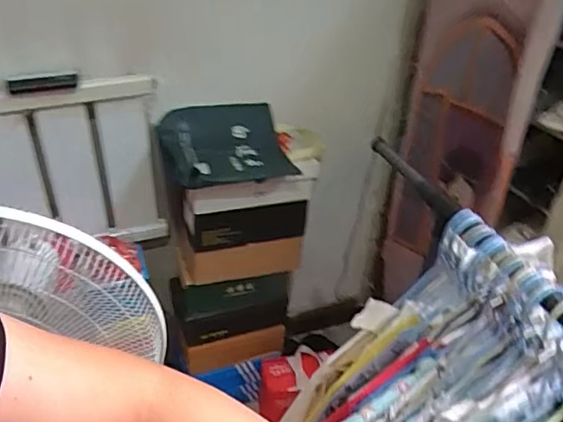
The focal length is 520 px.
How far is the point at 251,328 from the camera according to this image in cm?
159.3

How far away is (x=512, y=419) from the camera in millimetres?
590

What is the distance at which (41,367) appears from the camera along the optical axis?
30.2cm

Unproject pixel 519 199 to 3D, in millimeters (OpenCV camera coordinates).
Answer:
(579, -28, 1322)

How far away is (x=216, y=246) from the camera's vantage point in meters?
1.398

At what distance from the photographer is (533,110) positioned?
1199mm

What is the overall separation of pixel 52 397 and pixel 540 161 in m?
1.327

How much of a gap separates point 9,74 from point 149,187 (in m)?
0.430

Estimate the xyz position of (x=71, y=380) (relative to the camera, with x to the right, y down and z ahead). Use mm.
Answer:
(-134, 108, 316)

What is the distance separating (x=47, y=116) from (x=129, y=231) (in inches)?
15.56

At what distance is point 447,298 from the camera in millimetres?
699

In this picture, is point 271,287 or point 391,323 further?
point 271,287

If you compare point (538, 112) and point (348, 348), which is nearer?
point (348, 348)

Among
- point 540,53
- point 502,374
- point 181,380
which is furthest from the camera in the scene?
point 540,53

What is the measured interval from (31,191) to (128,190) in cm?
24.4

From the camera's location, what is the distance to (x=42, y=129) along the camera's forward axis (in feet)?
3.919

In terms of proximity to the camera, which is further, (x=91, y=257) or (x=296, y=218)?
(x=296, y=218)

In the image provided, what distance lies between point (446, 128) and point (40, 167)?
1106 millimetres

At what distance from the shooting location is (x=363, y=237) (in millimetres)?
1897

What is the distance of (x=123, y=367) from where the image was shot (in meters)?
0.365

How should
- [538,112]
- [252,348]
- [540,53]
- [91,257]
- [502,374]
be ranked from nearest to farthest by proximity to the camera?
1. [502,374]
2. [91,257]
3. [540,53]
4. [538,112]
5. [252,348]

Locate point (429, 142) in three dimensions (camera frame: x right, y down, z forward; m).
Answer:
(0.430, -0.201, 1.558)

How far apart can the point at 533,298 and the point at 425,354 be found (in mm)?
147
